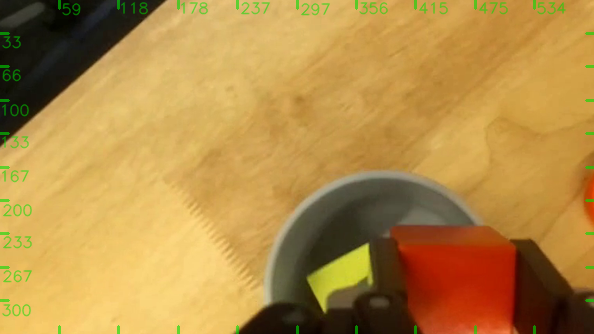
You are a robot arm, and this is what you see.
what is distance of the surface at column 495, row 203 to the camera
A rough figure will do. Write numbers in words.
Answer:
Twenty-five centimetres.
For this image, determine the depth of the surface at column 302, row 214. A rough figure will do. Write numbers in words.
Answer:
Twenty-three centimetres.
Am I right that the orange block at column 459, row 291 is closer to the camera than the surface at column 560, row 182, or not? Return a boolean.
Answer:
True
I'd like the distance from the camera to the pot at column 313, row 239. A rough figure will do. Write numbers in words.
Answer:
Twenty-five centimetres.
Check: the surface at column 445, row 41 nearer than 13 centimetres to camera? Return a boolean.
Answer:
False
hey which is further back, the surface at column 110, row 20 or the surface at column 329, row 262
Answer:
The surface at column 110, row 20.
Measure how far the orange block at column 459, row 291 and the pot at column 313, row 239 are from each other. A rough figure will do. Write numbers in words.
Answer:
Ten centimetres.
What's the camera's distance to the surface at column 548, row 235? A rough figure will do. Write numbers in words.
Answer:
Twenty-five centimetres.
